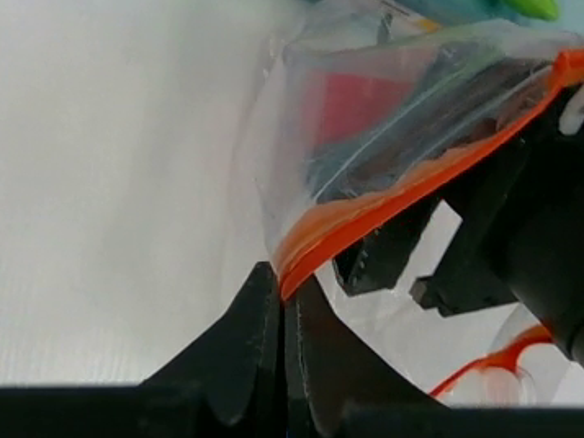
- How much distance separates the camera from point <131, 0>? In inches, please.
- ~12.3 inches.
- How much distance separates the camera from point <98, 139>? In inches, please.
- ~11.8 inches.
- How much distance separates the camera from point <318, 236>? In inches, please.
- ~5.3 inches.
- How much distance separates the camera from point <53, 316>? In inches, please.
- ~11.1 inches.
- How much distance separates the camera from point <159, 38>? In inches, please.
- ~12.5 inches.
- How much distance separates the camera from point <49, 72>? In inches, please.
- ~11.4 inches.
